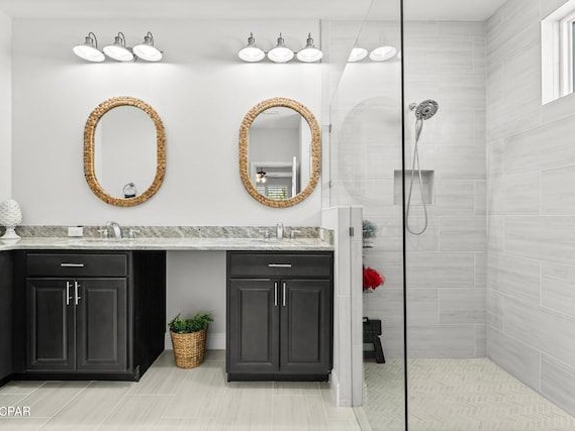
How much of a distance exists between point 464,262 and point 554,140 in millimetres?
329

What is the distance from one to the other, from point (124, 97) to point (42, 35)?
0.80 metres

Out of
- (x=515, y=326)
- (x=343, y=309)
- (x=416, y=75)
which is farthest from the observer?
(x=343, y=309)

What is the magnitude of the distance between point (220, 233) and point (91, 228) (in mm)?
1007

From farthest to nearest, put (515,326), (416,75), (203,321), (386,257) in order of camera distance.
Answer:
(203,321), (386,257), (416,75), (515,326)

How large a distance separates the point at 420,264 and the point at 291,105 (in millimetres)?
2294

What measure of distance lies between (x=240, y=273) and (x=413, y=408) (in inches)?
58.5

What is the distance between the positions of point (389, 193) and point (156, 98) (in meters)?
2.41

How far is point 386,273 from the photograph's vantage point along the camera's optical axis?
5.05ft

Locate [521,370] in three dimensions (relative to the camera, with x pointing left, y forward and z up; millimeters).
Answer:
(-470, 834, -312)

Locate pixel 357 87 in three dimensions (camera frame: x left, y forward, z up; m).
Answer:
(-0.32, 1.93, 0.60)

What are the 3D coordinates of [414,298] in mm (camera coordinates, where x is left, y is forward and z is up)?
(-370, 1205, -241)

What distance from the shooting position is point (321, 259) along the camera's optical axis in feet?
8.31

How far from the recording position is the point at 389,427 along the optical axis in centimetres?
155

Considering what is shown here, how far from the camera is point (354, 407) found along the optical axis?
2.25 meters

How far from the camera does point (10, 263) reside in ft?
8.26

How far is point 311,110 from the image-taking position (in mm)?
3234

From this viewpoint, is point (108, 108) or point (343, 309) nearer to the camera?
point (343, 309)

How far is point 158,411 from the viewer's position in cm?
220

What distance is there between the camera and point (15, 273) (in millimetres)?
2538

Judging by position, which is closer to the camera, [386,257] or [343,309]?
[386,257]

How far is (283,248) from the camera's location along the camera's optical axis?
8.32ft
